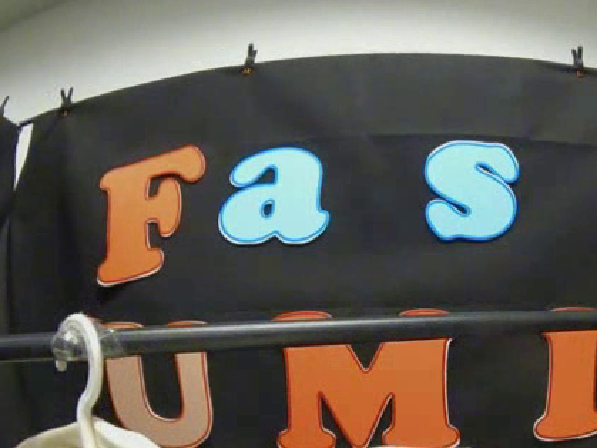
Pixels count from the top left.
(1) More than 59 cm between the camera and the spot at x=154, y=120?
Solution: Yes.
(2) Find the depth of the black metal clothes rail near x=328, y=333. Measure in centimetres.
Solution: ~28.7 cm.
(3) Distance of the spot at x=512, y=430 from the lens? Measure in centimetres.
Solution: ~73.6 cm.
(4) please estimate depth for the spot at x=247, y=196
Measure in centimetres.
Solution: ~101.5 cm.
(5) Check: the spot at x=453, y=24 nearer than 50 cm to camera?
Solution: No.
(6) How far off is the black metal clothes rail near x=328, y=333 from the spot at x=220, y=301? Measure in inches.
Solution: ~27.0 in.
